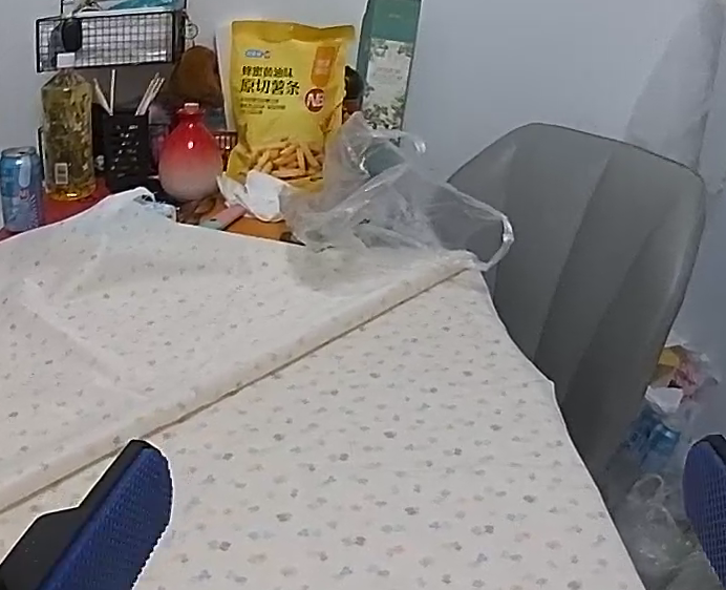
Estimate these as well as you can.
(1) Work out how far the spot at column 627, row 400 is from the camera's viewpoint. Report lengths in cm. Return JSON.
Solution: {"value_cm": 82.4}
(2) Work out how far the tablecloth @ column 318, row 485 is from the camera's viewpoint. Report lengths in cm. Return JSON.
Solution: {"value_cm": 45.6}
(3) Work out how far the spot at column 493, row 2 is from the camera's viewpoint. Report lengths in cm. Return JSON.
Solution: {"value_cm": 116.6}
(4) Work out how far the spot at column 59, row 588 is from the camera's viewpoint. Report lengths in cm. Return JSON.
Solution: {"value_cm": 7.6}
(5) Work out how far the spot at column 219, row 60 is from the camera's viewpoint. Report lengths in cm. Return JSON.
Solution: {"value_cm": 111.7}
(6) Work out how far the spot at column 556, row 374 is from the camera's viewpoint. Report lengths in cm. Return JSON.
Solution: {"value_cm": 99.4}
